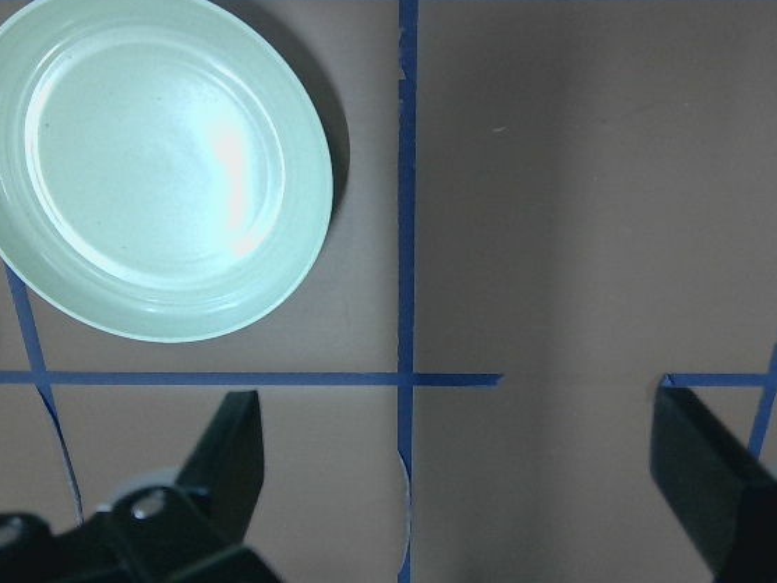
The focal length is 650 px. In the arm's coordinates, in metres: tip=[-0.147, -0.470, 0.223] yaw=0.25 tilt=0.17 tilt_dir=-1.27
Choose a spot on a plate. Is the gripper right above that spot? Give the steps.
Plate: pixel (148, 170)
Going straight down, the gripper lands at: (433, 170)
Error right in the image ≈ -0.159 m
Error up in the image ≈ 0.004 m
Image right, in the arm's axes = (cos(yaw), sin(yaw)) = (cos(0.25), sin(0.25)) = (0.969, 0.247)
Image up, in the arm's axes = (-sin(yaw), cos(yaw)) = (-0.247, 0.969)
Move = error right × image right + error up × image up = -0.159 × (0.969, 0.247) + 0.004 × (-0.247, 0.969) = (-0.155, -0.035) m
New position = tip + move = (-0.147, -0.470) + (-0.155, -0.035) = (-0.302, -0.505) m
Distance to move = √((-0.155)² + (-0.035)²) = 0.159 m
Lined up (within 0.02 m)? 0.159 ≥ 0.02, so no
